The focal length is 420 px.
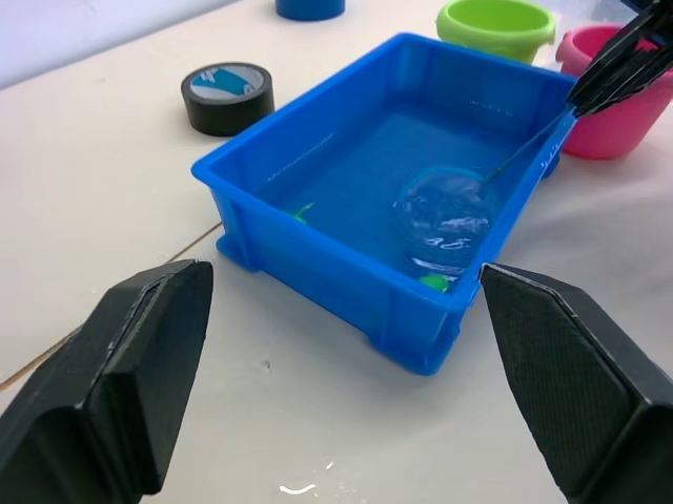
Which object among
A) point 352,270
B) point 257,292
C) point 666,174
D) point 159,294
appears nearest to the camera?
point 159,294

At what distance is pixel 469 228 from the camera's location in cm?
29.3

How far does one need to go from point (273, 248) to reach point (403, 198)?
12.1 centimetres

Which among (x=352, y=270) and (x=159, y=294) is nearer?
(x=159, y=294)

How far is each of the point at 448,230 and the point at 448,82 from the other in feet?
0.60

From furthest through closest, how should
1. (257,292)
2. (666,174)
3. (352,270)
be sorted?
(666,174) > (257,292) > (352,270)

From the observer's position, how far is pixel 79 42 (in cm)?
56.2

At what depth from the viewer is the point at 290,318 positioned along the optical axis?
26.5 cm

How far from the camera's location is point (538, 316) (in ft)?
0.24

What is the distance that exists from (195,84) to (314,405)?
330mm

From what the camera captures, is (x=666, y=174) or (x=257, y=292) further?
(x=666, y=174)

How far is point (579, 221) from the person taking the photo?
0.33 metres

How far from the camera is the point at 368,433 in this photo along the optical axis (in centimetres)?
22.0

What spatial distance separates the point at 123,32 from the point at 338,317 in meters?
0.58

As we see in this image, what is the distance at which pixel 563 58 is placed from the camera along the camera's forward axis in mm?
361

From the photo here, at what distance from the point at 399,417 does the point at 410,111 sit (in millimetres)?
311

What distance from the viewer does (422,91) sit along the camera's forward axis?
16.47 inches

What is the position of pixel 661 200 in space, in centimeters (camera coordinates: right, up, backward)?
(28.0, 4.5, -34.9)

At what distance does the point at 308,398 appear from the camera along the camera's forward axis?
231 mm

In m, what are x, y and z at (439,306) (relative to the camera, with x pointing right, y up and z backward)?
(0.047, -0.024, -0.188)

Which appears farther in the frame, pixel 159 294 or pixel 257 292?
pixel 257 292

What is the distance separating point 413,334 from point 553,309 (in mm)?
152

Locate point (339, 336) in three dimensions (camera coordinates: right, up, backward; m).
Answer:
(0.003, -0.051, -0.256)
